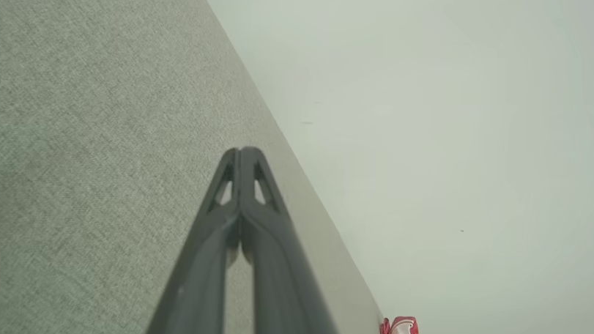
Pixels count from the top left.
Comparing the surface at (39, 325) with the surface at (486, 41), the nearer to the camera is the surface at (39, 325).
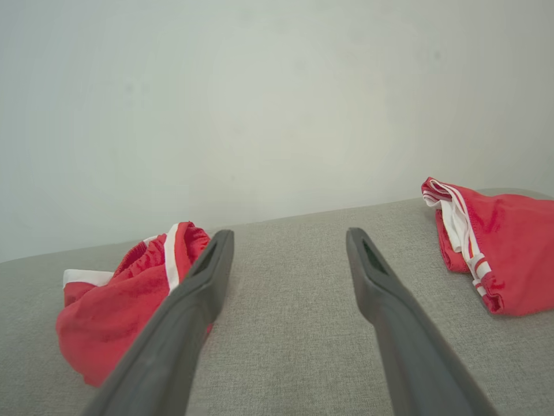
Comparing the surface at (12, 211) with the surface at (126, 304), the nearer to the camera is the surface at (126, 304).
